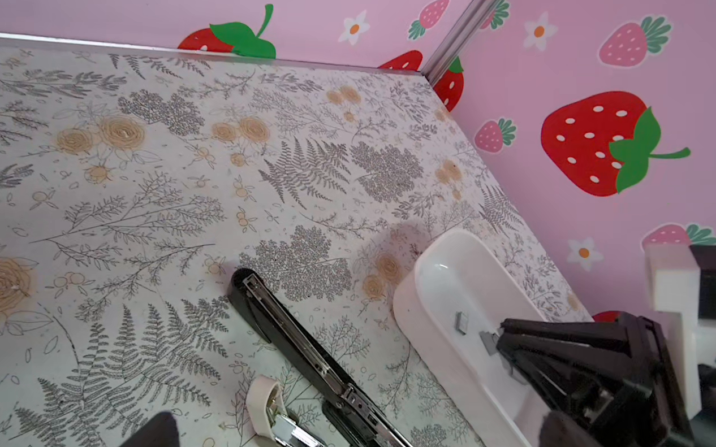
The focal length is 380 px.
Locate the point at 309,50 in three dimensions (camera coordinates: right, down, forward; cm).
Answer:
(-8.3, -27.3, 63.6)

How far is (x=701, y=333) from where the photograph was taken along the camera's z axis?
0.209 metres

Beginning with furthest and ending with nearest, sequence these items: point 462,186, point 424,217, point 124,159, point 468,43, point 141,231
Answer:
point 468,43 → point 462,186 → point 424,217 → point 124,159 → point 141,231

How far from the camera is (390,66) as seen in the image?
0.800m

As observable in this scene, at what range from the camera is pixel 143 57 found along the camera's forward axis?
454mm

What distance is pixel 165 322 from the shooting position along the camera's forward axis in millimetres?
324

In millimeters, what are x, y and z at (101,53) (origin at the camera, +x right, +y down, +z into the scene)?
(-289, -179, 427)

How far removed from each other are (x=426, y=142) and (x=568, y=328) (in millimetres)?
465

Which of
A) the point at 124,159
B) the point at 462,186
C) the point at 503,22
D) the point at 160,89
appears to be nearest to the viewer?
the point at 124,159

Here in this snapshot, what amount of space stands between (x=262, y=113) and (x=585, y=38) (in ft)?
1.884

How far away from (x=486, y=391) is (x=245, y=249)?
0.277 metres

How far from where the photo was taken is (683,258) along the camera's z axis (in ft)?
0.695

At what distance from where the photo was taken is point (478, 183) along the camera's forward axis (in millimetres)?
707

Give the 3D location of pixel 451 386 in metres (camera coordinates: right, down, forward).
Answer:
(0.102, 0.166, 0.415)

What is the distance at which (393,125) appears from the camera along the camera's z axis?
2.159 ft

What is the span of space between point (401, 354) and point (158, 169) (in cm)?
31.9

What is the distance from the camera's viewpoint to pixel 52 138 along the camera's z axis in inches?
13.85

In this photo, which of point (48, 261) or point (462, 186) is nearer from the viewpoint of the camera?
point (48, 261)

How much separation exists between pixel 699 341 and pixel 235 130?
0.462 m

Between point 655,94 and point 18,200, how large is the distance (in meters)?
0.831

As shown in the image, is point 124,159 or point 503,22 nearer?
point 124,159

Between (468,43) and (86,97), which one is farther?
(468,43)

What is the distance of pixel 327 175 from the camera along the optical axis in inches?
20.19
